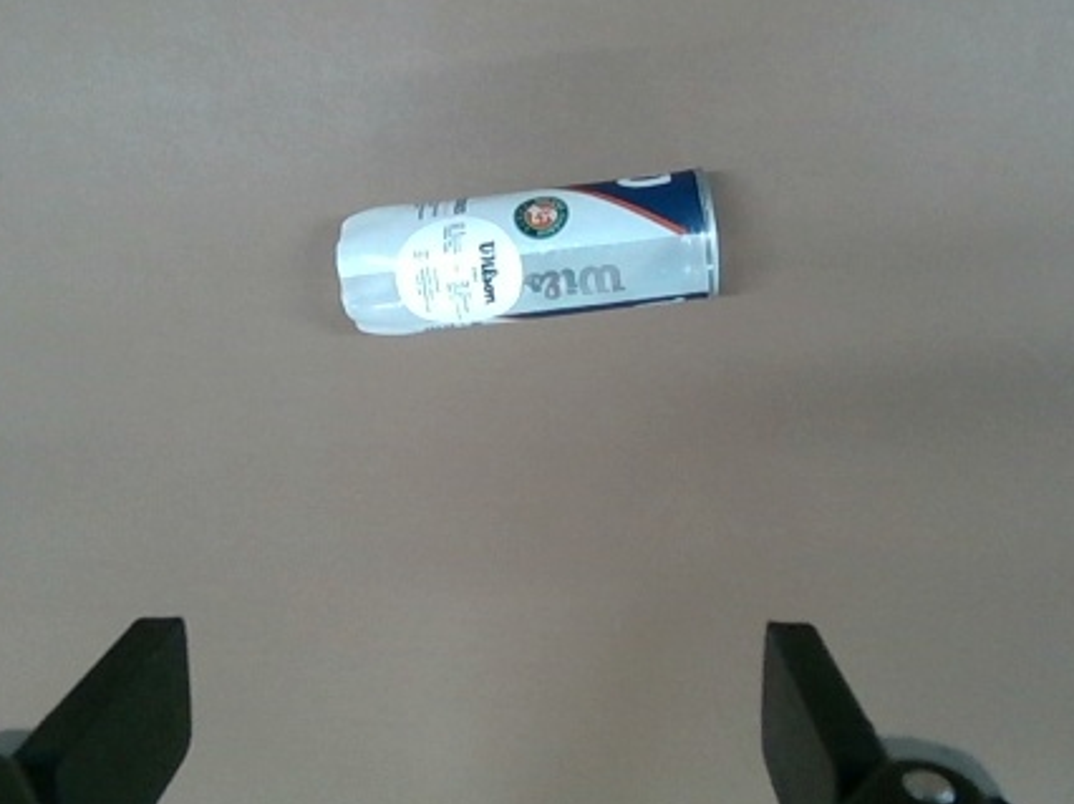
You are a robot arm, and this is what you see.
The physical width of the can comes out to 6.8 centimetres.
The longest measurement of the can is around 20.8 centimetres.
